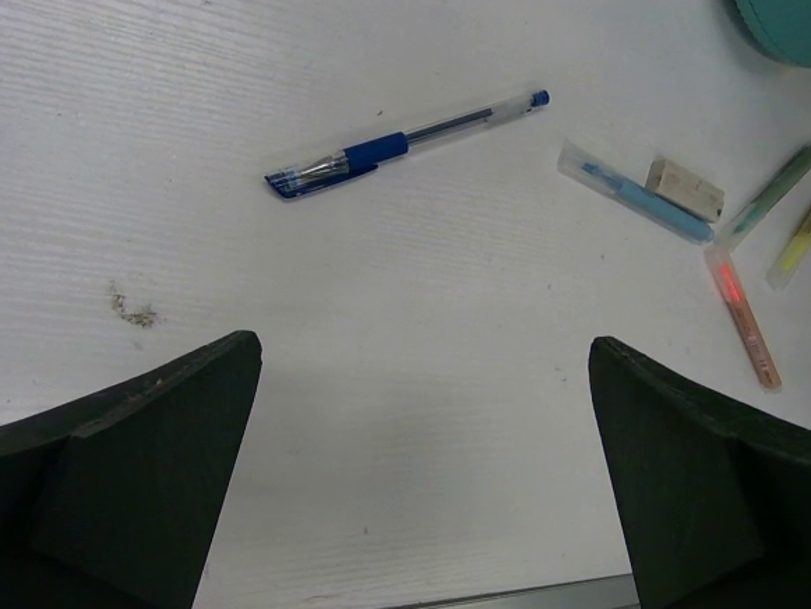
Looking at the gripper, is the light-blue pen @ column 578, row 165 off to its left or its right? Right
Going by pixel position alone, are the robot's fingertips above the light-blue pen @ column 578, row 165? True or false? False
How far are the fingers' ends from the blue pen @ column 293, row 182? ~0.117m
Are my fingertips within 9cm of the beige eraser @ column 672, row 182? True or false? False
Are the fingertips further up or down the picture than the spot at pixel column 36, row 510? Up
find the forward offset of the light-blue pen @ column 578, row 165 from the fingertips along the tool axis ~0.156m
